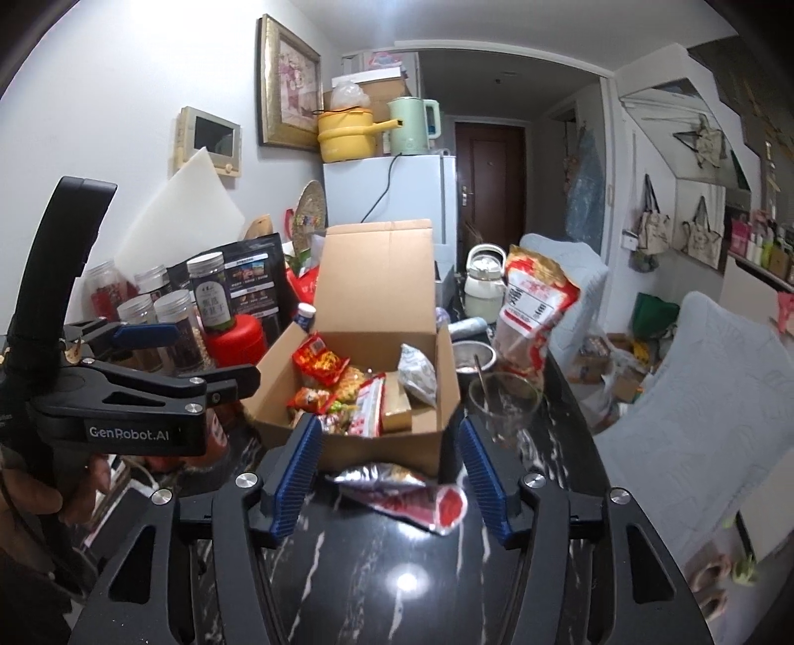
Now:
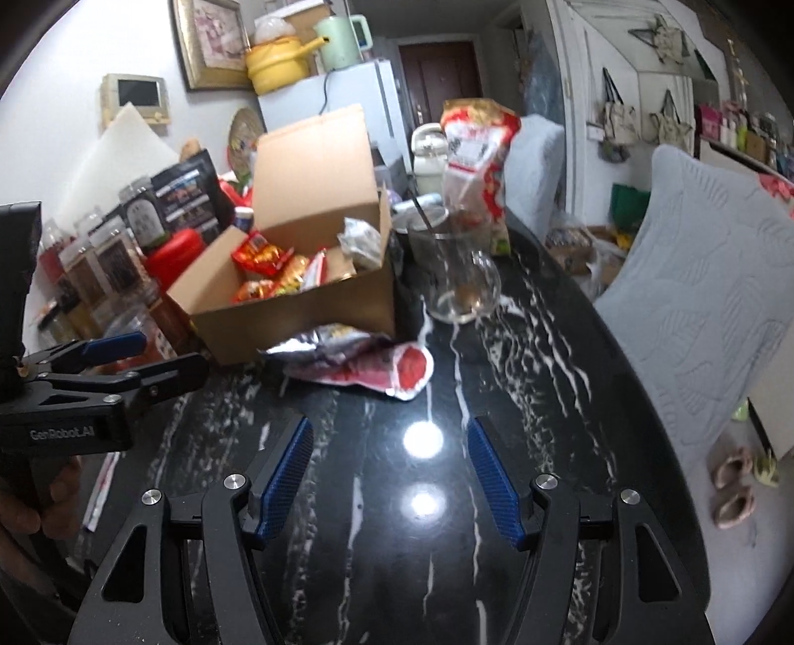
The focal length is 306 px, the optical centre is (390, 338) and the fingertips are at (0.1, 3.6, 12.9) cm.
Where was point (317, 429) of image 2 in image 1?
[367, 548]
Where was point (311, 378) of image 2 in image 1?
[364, 501]
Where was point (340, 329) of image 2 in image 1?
[399, 472]
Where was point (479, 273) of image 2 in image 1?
[514, 423]
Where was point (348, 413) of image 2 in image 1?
[395, 538]
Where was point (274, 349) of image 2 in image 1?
[339, 478]
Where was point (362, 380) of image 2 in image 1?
[409, 513]
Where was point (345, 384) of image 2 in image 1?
[394, 513]
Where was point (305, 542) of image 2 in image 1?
[353, 631]
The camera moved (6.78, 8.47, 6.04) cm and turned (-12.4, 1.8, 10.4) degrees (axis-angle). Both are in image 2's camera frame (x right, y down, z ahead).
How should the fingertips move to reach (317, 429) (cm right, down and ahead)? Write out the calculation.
In image 1: (367, 548)
Lens distortion: too large to triangulate
Depth ≈ 26.2 cm
Right of the camera ≈ -6.6 cm
Down from the camera ≈ 8.2 cm
Offset = (right, down, depth) - fingertips = (-6.6, 8.2, 26.2) - (0.1, 3.6, 12.9) = (-6.7, 4.6, 13.3) cm
Is that point where the fingertips would close? no
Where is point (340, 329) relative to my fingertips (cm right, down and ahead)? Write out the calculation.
In image 1: (399, 472)
Lens distortion: too large to triangulate
Depth ≈ 29.0 cm
Right of the camera = (x - centre x) × depth / focal length = (340 - 390) × 29.0 / 306 = -4.7 cm
Down from the camera = (y - centre y) × depth / focal length = (329 - 338) × 29.0 / 306 = -0.9 cm
Offset = (right, down, depth) - fingertips = (-4.7, -0.9, 29.0) - (0.1, 3.6, 12.9) = (-4.8, -4.5, 16.1) cm
Is that point where the fingertips would close? no
